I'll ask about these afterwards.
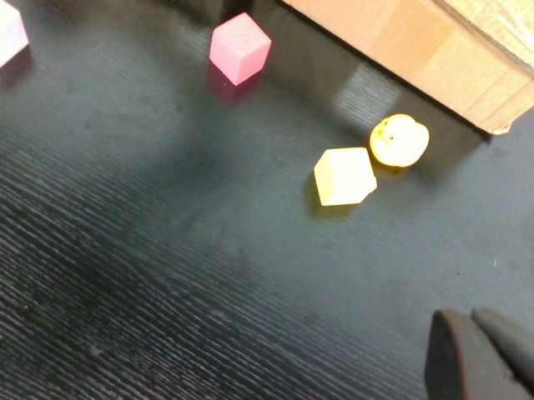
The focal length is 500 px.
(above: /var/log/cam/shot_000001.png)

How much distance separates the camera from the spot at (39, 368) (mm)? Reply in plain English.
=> Somewhere near 339 mm.
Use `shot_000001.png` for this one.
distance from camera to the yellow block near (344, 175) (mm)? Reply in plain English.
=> Its depth is about 406 mm.
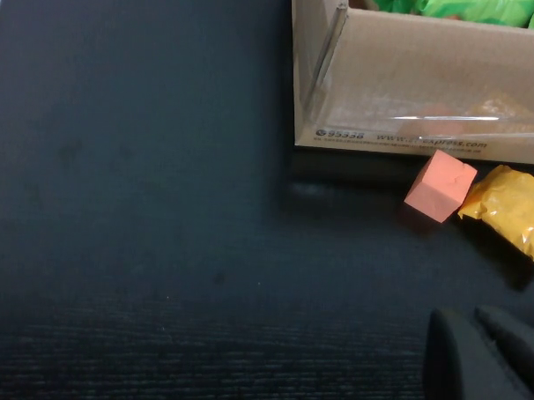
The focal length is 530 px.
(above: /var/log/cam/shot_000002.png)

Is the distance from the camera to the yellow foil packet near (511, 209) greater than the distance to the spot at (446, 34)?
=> yes
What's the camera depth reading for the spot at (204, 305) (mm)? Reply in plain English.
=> The spot at (204, 305) sits about 386 mm away.
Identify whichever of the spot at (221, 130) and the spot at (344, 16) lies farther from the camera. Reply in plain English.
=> It's the spot at (221, 130).
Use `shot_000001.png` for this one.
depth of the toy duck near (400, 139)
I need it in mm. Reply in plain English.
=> About 438 mm.
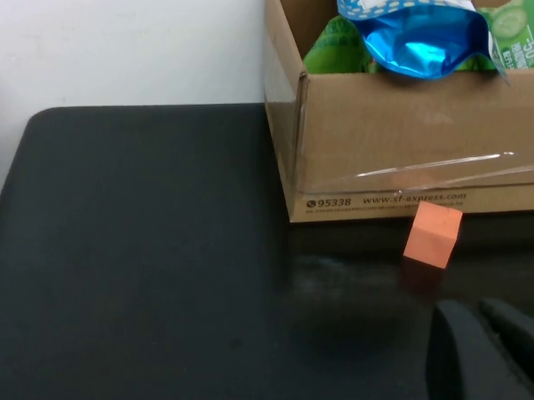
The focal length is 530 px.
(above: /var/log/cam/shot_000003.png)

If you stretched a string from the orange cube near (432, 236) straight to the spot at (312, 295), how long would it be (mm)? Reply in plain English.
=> I'd say 113 mm.
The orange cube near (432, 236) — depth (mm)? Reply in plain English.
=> 454 mm from the camera.
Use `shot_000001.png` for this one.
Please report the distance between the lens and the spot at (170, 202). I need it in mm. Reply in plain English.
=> 402 mm, roughly.
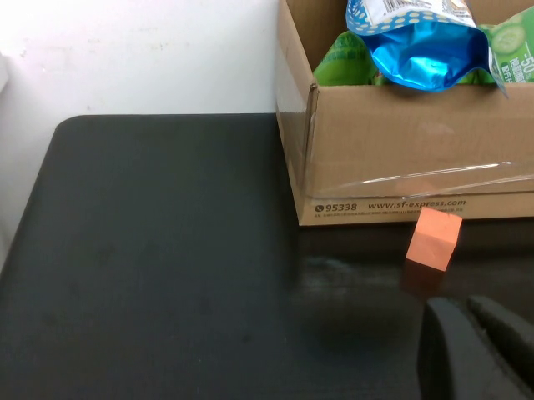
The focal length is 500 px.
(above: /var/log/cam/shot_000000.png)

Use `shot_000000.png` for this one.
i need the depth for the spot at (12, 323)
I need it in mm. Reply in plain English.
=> I'd estimate 407 mm.
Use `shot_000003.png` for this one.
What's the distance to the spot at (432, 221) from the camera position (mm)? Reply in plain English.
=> Maybe 461 mm.
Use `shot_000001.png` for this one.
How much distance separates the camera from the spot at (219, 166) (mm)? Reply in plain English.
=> Roughly 424 mm from the viewpoint.
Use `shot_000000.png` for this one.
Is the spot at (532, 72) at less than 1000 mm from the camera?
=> yes
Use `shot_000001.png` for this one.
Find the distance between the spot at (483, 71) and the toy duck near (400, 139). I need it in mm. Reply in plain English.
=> approx 97 mm
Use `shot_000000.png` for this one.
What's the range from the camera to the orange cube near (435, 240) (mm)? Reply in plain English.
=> It's about 451 mm away.
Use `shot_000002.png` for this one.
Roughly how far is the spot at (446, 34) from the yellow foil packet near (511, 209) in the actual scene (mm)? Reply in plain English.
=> Just about 170 mm.
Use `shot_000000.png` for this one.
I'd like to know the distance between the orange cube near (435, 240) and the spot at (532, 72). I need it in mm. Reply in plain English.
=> I get 170 mm.
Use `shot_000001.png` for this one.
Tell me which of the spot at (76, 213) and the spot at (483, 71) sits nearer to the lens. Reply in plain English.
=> The spot at (76, 213), by the look of it.
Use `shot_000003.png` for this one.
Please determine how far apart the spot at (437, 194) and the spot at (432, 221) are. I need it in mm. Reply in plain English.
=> Close to 41 mm.
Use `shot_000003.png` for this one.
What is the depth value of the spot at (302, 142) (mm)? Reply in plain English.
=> Approximately 435 mm.
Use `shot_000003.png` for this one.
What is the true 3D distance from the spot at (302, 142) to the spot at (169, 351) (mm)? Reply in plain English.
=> It comes to 192 mm.
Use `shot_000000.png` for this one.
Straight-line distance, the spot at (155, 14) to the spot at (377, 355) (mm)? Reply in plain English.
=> I get 442 mm.
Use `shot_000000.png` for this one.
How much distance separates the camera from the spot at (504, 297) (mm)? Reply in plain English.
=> 441 mm or so.
